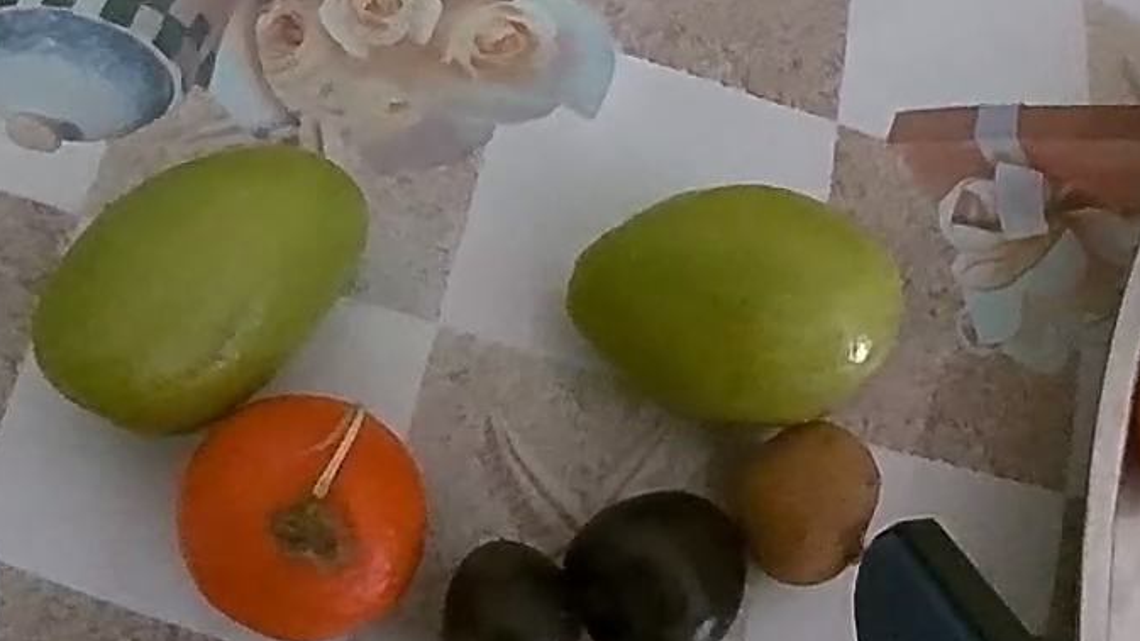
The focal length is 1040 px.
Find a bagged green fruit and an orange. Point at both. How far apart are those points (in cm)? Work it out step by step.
Bagged green fruit: at (732, 302), depth: about 14.7 cm
Orange: at (298, 501), depth: about 13.3 cm
Difference in the image plane: about 6.6 cm
Depth difference = 14.7 - 13.3 = 1.4 cm
Distance = sqrt(difference in the image plane^2 + depth difference^2) = sqrt(6.6^2 + 1.4^2) = 6.7 cm
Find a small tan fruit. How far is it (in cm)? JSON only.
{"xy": [807, 485], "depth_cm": 14.8}
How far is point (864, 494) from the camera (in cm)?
14.9
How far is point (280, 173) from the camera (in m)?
0.153
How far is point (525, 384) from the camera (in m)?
0.172
